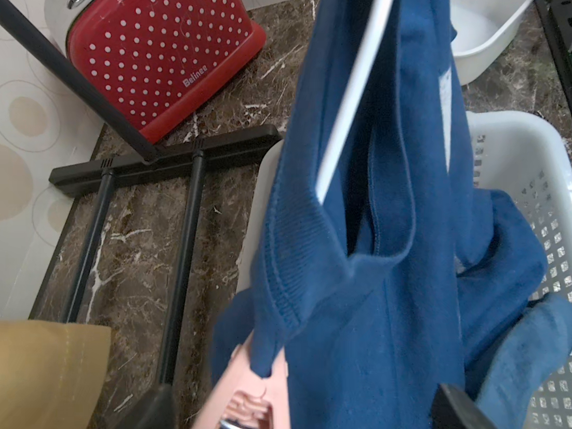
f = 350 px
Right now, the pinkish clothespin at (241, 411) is 1.9 centimeters from the gripper tips.
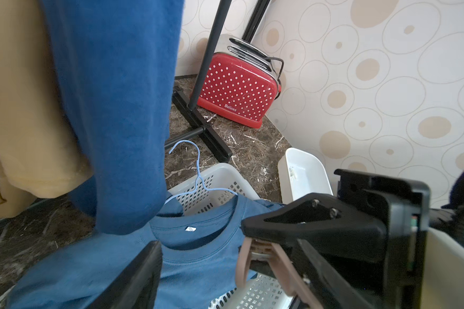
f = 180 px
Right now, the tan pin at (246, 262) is 2.4 centimeters from the gripper tips.
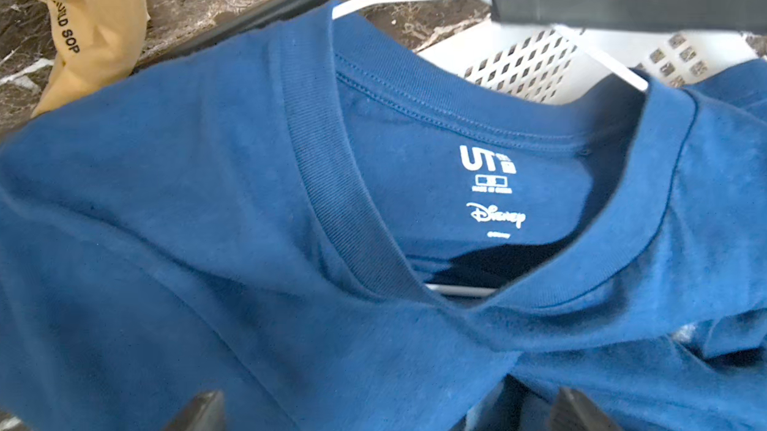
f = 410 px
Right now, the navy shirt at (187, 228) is 9.6 centimeters from the gripper tips.
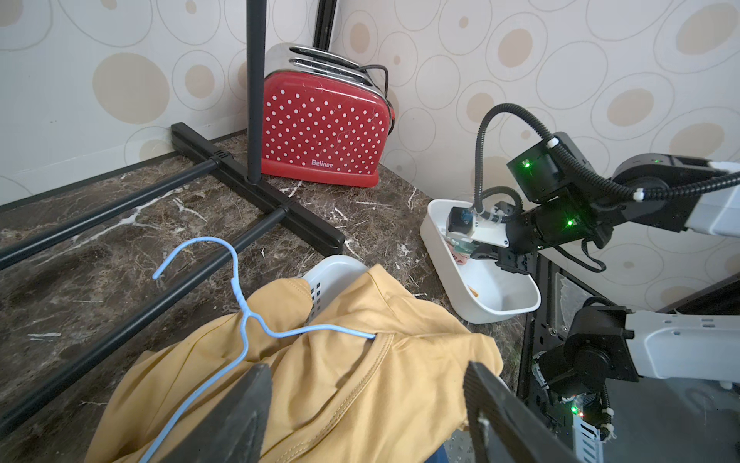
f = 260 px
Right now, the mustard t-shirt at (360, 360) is 12.6 centimeters from the gripper tips.
